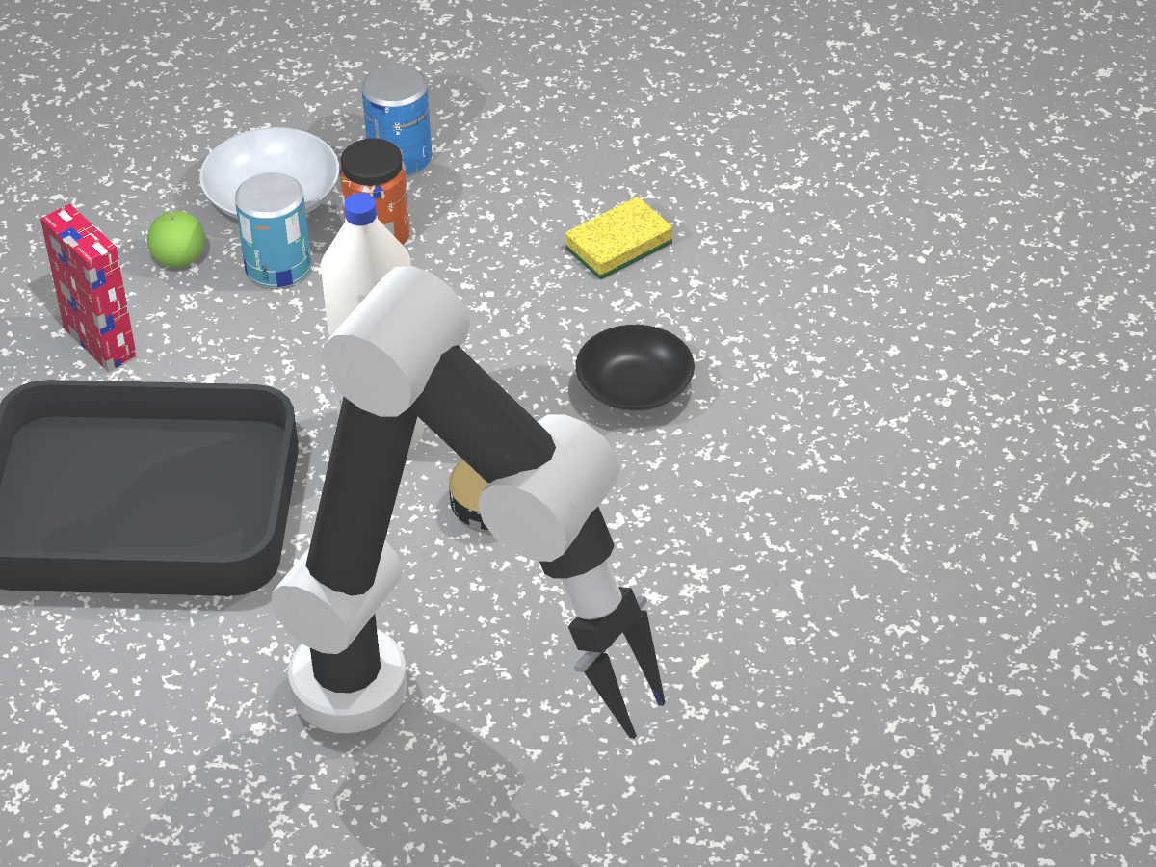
**Question:** How far from the jar at (378,179) is the bin at (144,486)? Report lengths in meters.
**Answer:** Around 0.43 metres.

**Question:** In this picture, how far from the camera is the sponge at (618,237)? Report lengths in meters.
**Answer:** Around 2.95 metres.

**Question:** What's the distance between the sponge at (618,237) and the can at (399,113)? Report lengths in meters.
**Answer:** Around 0.29 metres.

**Question:** Judge whether the bin at (144,486) lies more than 6 metres away from the camera. Write 1 for yes and 0 for no.
**Answer:** 0

**Question:** what's the real distance pixel (315,587) to pixel (465,479)
Report lengths in meters.
**Answer:** Around 0.34 metres.

